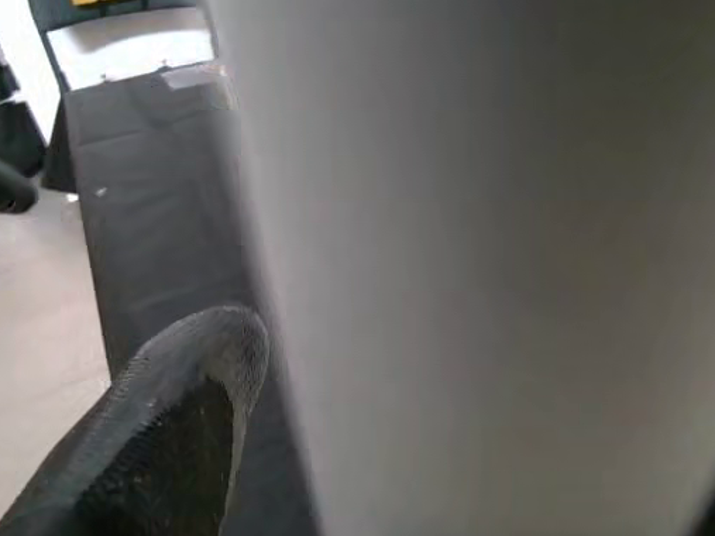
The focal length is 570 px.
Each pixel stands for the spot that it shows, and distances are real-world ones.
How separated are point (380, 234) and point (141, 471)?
3.8cm

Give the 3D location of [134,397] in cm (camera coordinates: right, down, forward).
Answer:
(-2.6, 1.5, 6.8)

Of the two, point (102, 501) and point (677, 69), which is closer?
point (677, 69)

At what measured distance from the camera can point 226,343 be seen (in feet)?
0.272

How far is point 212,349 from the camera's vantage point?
0.080m

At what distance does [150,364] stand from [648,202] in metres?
0.060

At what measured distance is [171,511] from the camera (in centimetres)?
6.5

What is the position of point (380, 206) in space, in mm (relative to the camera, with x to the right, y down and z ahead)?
(2, -5, 45)

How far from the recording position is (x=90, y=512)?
0.189ft

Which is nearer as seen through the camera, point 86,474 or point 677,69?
point 677,69

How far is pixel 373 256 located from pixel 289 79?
20mm

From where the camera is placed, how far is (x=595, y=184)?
4.1cm

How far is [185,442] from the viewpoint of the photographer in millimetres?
68

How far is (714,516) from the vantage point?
0.065 metres

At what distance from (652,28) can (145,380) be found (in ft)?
0.208

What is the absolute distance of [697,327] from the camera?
4.8 centimetres

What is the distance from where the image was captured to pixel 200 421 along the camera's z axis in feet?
0.234

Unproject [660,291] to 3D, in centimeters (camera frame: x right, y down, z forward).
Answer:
(2.4, 0.2, 4.5)
